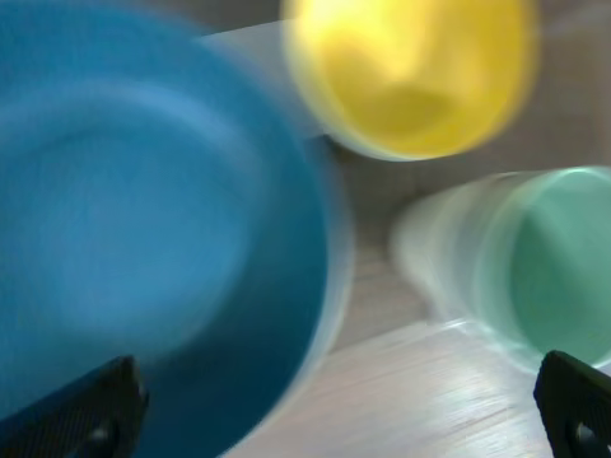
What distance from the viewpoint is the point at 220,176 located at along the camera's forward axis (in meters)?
0.223

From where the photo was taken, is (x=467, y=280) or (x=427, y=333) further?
(x=427, y=333)

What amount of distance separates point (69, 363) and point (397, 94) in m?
0.226

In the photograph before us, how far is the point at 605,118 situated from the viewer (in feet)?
0.944

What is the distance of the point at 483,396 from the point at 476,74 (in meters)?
0.219

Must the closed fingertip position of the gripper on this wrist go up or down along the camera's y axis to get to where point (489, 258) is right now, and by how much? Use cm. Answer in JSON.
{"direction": "up", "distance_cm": 2.3}

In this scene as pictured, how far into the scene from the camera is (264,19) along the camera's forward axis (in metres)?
0.248

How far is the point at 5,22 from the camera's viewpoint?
167 millimetres

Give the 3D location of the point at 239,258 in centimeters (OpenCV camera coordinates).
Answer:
(-3.5, 1.6, 23.0)

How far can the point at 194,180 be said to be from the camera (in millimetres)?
223

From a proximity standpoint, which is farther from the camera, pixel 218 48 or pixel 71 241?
pixel 71 241

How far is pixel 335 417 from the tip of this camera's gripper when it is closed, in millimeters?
197

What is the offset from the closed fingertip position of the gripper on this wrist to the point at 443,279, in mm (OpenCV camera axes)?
(52, -12, 82)

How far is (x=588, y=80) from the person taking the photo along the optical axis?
0.284 m

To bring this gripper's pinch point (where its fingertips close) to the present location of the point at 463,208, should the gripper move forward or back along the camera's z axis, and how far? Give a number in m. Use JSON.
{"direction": "forward", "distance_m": 0.069}

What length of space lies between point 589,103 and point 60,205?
34.7cm

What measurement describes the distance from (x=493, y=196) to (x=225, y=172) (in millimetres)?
134

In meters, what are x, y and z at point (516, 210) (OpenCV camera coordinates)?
(0.076, -0.007, 0.143)

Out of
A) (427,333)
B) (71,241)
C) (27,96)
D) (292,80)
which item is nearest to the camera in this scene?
(27,96)

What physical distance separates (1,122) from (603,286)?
270 mm

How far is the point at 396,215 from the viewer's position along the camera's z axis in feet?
0.878

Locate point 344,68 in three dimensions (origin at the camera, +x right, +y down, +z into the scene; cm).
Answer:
(2.2, -9.2, 23.4)

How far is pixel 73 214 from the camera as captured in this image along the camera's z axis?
216 millimetres

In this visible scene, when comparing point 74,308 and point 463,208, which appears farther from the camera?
point 74,308

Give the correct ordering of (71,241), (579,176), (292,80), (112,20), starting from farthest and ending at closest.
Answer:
(292,80), (71,241), (112,20), (579,176)

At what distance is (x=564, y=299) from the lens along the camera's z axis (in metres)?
0.166

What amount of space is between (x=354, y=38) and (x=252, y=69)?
0.205 ft
